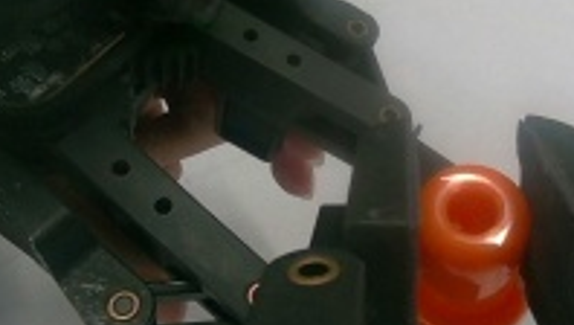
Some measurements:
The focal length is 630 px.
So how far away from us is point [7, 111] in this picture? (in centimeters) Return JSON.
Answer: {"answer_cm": 11.3}
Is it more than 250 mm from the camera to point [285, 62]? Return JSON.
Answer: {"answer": false}
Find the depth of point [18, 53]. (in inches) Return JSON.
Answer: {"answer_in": 4.5}
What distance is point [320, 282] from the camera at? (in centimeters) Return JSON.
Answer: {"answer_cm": 6.4}
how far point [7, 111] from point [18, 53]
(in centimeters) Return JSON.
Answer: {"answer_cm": 1.0}
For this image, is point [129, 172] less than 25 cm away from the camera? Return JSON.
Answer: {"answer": true}
